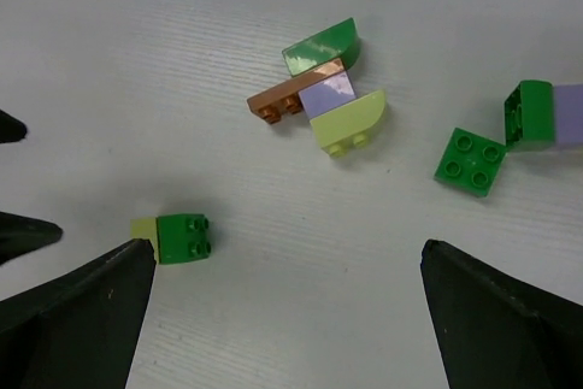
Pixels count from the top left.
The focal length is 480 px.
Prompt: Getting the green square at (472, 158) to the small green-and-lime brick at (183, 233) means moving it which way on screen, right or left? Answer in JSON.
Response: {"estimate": "left"}

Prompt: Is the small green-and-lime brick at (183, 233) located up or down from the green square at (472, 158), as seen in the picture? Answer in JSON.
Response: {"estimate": "down"}

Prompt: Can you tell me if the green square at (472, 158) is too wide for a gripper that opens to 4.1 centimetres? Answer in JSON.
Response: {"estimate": false}

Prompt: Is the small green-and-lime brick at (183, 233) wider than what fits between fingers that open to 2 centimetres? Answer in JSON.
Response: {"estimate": true}

